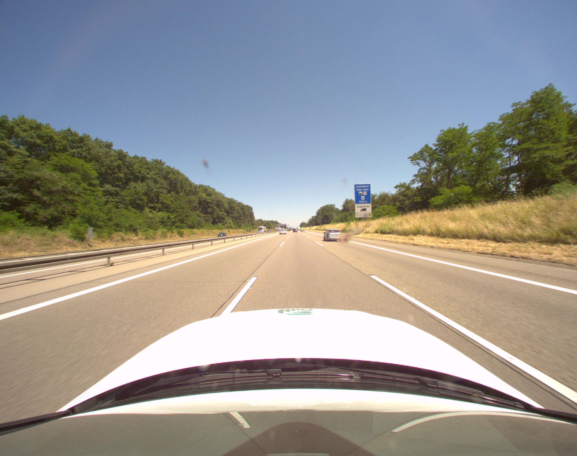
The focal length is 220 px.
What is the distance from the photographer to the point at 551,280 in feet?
19.3

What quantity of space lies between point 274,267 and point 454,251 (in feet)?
37.1

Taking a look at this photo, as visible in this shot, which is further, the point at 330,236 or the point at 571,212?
the point at 330,236

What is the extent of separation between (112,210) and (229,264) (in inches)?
1548

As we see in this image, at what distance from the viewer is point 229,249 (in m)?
16.5

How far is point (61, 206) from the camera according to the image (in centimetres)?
3351

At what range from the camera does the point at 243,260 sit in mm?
10516

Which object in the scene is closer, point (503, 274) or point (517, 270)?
point (503, 274)

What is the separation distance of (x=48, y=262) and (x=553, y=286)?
14.7 meters

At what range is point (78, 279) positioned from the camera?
7026mm

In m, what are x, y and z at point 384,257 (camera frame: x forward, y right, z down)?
(11.10, 4.72, 1.54)

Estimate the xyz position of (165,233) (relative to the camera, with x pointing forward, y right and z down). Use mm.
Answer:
(47709, -27961, 1483)

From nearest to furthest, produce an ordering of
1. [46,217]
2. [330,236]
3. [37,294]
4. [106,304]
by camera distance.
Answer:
[106,304] < [37,294] < [330,236] < [46,217]

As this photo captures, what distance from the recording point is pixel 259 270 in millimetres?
7955

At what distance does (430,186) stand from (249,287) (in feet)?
152

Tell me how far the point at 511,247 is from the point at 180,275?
15.7m

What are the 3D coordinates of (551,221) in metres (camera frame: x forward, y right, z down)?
(10.89, 13.06, -0.25)

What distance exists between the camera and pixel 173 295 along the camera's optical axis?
5.01 metres

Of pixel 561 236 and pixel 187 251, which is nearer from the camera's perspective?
pixel 561 236

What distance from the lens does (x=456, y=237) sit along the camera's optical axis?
16.2m

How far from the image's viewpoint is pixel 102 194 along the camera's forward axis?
41.4 meters

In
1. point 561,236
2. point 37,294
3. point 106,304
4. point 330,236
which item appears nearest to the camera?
point 106,304

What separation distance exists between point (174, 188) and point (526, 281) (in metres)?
83.9
